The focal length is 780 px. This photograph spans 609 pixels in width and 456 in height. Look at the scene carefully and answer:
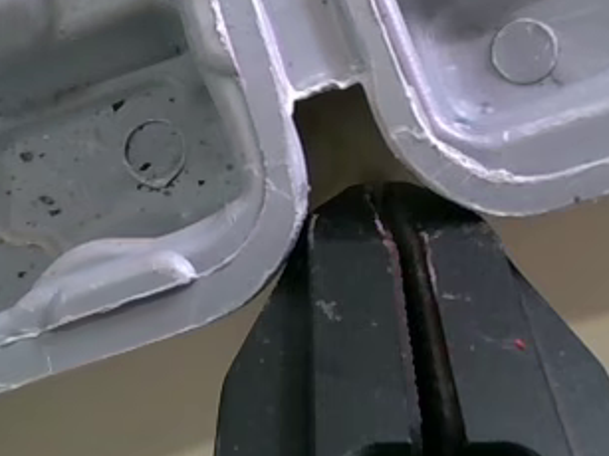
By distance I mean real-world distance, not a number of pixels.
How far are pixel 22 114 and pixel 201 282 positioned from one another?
0.118 feet

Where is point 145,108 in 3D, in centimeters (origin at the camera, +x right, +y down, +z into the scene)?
(-2.1, -1.6, 10.3)

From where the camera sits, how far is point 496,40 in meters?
0.10

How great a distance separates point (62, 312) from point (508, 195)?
0.05 m

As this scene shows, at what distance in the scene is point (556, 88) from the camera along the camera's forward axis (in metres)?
0.09

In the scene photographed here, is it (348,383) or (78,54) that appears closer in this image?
(348,383)

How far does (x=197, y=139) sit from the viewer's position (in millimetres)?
100

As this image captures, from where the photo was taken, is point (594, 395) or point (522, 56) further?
point (522, 56)

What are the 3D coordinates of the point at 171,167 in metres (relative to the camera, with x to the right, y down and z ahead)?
(-0.017, -0.008, 0.101)

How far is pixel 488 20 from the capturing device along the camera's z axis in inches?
3.79

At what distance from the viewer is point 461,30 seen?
0.10 meters

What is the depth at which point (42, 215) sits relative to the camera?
3.74 inches

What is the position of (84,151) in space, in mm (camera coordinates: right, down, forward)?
(-27, -10, 95)

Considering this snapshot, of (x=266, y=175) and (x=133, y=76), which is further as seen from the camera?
(x=133, y=76)

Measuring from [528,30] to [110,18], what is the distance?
5.2 centimetres

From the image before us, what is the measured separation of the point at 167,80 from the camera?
103 millimetres

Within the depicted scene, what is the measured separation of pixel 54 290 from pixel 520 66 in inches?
2.41

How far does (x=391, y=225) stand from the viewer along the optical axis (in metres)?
0.08

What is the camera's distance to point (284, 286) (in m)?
0.08

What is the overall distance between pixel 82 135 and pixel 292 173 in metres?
0.03

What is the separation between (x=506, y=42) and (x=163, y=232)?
0.05m
